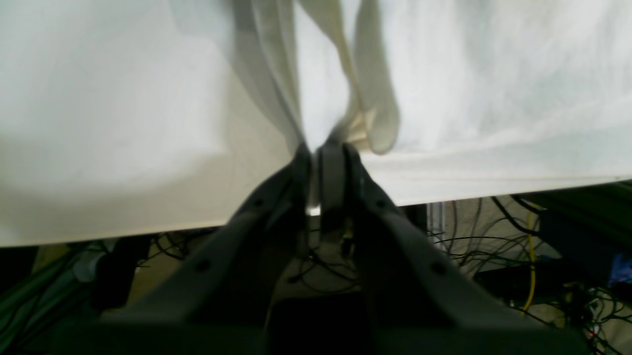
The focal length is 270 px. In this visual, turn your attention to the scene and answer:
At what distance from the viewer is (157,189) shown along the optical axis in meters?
0.131

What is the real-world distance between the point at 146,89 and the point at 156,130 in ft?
0.059

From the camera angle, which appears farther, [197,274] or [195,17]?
[195,17]

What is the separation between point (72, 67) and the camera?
0.384 feet

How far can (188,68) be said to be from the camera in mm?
116

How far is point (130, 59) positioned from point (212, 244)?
10.0 centimetres

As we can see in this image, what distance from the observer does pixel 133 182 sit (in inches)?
5.14

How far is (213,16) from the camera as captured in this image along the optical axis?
110mm

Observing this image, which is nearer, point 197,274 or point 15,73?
point 197,274

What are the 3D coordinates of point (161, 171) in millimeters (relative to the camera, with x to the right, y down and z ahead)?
(-77, -4, 129)

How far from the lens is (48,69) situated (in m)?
0.117

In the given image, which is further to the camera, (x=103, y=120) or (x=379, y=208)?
(x=103, y=120)

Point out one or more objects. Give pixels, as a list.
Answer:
- T-shirt (493, 99)

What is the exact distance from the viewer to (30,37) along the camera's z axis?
114 mm

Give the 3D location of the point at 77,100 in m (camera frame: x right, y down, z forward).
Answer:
(-0.111, -0.037, 0.121)

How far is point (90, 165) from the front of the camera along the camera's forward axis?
0.424 feet

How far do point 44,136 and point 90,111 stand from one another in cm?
2.8

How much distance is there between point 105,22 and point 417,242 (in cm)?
14.6
